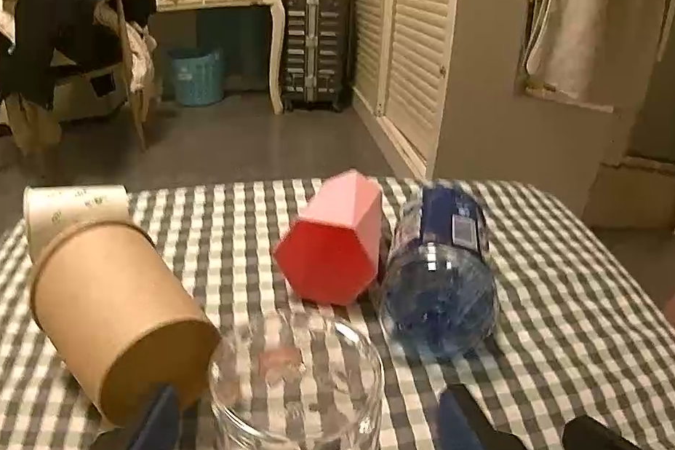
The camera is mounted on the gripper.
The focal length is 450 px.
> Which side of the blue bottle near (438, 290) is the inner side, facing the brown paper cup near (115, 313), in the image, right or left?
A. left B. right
A. left
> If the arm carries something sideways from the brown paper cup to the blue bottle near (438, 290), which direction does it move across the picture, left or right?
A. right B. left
A. right
